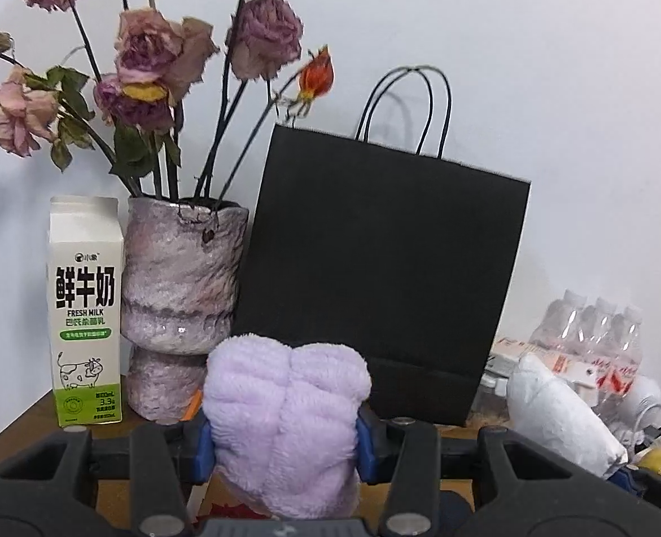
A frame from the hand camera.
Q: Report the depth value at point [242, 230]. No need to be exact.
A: 41cm
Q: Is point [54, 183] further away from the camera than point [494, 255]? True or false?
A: true
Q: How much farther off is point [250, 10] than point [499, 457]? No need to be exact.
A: 19cm
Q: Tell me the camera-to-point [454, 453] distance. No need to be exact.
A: 10cm
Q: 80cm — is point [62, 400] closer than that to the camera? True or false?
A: true
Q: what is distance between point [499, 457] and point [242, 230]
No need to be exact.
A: 36cm
